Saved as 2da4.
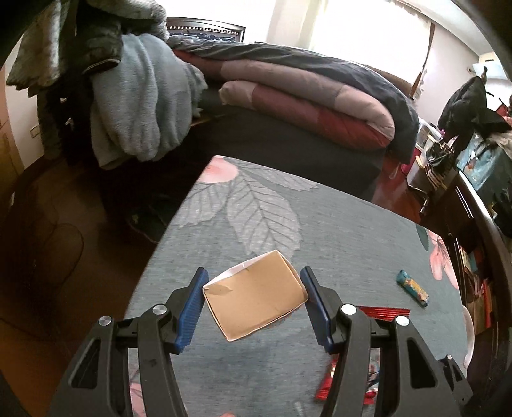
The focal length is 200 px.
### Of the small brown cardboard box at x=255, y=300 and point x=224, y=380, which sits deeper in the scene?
Point x=224, y=380.

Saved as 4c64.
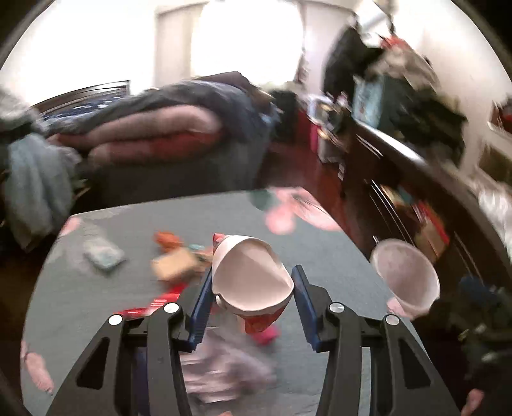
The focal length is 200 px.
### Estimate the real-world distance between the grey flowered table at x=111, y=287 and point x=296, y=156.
89.1 inches.

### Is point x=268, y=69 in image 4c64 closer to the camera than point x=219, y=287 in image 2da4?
Nope.

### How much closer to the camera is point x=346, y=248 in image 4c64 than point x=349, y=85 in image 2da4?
3.5 inches.

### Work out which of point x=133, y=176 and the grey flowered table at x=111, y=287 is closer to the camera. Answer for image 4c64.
The grey flowered table at x=111, y=287.

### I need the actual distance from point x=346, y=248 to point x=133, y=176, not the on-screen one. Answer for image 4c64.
26.5 inches.

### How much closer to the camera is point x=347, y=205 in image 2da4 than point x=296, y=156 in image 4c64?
73.9 inches.

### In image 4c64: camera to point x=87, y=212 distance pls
13.1 inches.

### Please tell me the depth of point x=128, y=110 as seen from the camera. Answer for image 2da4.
12.1 inches.

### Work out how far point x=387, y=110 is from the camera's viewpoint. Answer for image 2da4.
14.1 inches.

